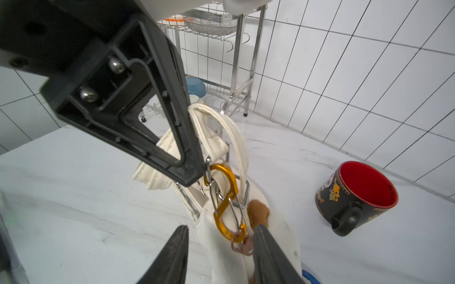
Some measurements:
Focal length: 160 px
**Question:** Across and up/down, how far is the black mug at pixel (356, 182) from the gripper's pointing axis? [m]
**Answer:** Move the gripper 0.309 metres right and 0.153 metres down.

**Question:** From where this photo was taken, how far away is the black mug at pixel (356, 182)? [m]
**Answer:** 0.365 metres, roughly.

